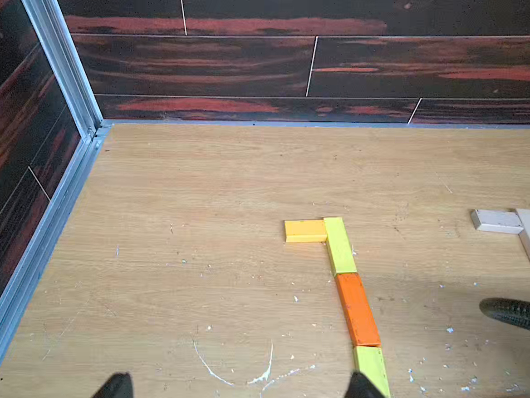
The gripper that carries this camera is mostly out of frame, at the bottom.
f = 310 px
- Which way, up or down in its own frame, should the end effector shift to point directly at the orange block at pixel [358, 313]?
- Down.
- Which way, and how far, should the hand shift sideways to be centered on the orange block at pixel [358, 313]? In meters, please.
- Right by 0.157 meters.
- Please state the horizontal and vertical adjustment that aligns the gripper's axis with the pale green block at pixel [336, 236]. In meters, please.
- Right by 0.154 meters, down by 0.136 meters.
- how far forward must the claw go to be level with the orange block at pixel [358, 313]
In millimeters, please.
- ~222 millimeters.
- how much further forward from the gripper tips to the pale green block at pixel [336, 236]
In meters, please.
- ~0.320 meters.
